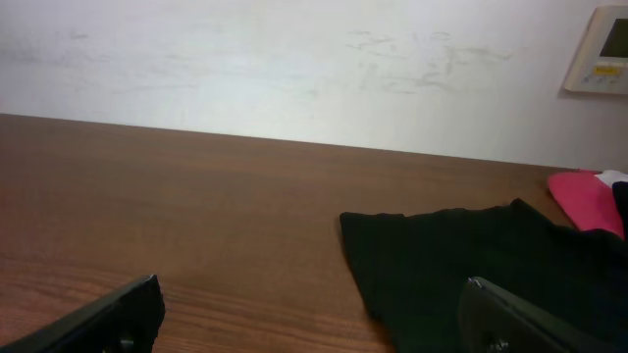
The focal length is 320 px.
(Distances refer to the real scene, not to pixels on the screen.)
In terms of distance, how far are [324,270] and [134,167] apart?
1.223 ft

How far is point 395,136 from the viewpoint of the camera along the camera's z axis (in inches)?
24.32

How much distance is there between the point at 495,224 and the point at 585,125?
323 mm

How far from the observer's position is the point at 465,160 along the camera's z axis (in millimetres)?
608

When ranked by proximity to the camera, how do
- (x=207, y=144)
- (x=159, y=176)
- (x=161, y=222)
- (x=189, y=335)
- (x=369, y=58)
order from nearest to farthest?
(x=189, y=335)
(x=161, y=222)
(x=159, y=176)
(x=369, y=58)
(x=207, y=144)

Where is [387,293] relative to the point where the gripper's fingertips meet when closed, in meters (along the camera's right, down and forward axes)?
(0.076, 0.083, 0.221)

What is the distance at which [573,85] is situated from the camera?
1.740 ft

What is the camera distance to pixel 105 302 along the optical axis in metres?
0.072

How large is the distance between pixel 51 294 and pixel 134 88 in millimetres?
452

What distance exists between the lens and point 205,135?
64.8 cm

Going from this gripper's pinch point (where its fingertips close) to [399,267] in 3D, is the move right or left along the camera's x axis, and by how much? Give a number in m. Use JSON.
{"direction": "right", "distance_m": 0.098}

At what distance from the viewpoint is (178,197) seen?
452 millimetres

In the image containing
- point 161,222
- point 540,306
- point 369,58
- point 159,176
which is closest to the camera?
point 540,306

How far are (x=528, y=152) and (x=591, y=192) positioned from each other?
158 mm

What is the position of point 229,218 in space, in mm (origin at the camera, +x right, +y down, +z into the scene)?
(-107, 56, 416)

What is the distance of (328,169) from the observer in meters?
0.549

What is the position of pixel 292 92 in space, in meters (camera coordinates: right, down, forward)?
(-0.034, -0.156, 0.601)

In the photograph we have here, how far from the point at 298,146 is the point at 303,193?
0.173m

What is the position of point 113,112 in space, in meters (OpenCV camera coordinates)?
(-0.413, -0.132, 0.660)

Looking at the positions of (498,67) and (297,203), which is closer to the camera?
(297,203)

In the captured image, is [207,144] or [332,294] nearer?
[332,294]

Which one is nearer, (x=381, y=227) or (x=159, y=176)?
(x=381, y=227)

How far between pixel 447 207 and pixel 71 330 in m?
0.469

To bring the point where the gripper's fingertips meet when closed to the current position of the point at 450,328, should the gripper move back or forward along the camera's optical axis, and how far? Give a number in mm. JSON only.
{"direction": "forward", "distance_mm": 188}

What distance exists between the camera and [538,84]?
54.3 cm

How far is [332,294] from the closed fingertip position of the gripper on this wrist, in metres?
0.235

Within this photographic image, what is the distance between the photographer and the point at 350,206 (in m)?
0.452
